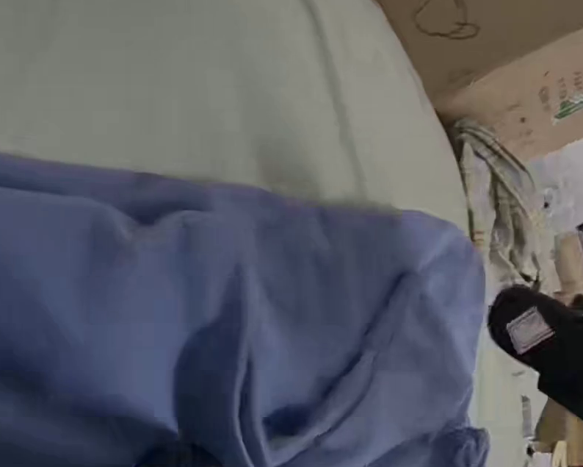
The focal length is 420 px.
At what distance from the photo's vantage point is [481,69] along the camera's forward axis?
2.317 feet

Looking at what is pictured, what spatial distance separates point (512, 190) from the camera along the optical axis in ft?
3.01

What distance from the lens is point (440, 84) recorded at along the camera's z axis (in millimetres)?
771

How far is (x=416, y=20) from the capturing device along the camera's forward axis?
2.626 ft
